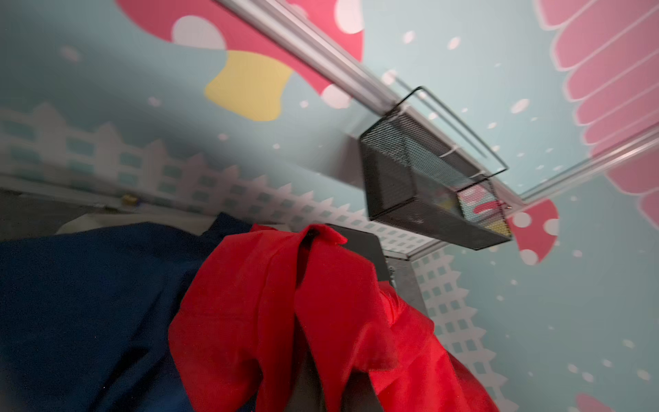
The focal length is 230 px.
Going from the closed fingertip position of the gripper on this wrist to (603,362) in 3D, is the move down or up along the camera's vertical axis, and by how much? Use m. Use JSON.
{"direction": "down", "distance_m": 0.322}

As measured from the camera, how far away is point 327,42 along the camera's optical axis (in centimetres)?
27.8

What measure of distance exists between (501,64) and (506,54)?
0.048ft

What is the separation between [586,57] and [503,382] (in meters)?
0.807

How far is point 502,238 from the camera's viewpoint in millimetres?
474

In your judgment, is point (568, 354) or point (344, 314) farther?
point (568, 354)

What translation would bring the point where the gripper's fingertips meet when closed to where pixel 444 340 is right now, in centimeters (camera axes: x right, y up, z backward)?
(41.2, -43.1, -75.0)

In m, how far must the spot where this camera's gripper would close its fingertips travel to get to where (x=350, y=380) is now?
0.031

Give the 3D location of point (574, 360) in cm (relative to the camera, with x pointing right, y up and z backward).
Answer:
(63.0, -39.2, -59.9)

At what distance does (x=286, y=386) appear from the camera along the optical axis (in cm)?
8.2

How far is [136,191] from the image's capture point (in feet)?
1.463

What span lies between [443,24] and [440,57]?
0.150 feet

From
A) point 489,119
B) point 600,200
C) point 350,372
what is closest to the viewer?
point 350,372

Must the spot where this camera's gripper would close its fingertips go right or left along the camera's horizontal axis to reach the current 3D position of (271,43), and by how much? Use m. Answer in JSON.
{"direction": "left", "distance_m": 0.077}

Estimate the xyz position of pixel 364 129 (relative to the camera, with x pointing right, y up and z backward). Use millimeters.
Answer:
(61, 126, -438)

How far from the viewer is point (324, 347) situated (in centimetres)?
7.2

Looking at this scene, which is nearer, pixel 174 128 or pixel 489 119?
pixel 174 128

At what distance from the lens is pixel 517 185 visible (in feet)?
2.301

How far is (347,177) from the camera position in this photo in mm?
539

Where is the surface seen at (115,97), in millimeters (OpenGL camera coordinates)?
(-289, 128, -305)

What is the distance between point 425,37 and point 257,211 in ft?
1.541

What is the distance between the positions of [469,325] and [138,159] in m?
1.016

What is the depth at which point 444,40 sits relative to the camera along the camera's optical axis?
13.34 inches

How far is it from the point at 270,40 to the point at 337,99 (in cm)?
12.7

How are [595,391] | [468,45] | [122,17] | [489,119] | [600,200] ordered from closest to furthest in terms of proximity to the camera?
[122,17] < [468,45] < [489,119] < [595,391] < [600,200]

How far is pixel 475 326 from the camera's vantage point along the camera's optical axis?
781mm
